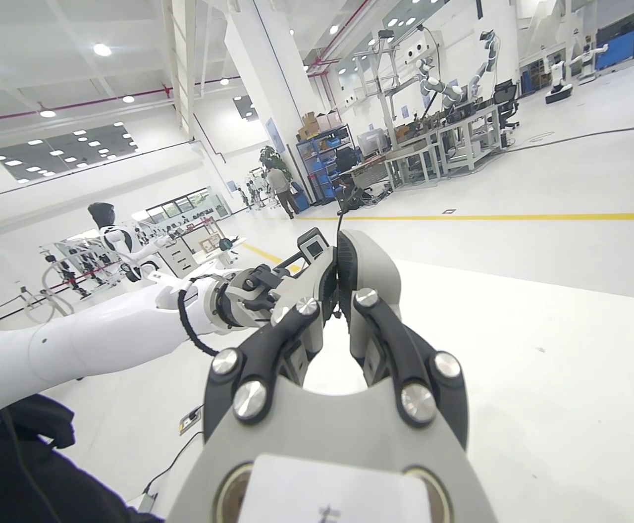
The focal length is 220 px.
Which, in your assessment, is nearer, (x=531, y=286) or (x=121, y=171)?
(x=531, y=286)

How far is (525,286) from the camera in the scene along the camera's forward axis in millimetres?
487

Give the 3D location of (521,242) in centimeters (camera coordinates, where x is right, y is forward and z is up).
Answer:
(141.9, 168.4, 1.3)

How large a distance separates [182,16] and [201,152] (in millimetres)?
3356

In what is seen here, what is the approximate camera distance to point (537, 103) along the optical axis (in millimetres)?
5320

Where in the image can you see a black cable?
(187, 326)

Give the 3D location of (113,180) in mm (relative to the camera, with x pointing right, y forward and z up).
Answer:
(-5891, 5840, 1697)

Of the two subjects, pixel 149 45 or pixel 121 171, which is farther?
pixel 121 171

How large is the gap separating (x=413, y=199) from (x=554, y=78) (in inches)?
199.17

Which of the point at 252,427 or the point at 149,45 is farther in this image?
the point at 149,45

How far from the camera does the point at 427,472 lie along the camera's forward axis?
0.049m

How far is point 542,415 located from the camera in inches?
11.78

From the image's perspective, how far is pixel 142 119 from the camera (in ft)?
19.960

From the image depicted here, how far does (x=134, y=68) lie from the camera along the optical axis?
5199 mm

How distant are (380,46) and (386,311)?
531.1 centimetres

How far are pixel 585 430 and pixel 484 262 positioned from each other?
161.2 centimetres

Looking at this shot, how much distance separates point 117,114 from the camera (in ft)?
18.963

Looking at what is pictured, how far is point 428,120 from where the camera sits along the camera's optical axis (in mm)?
3838
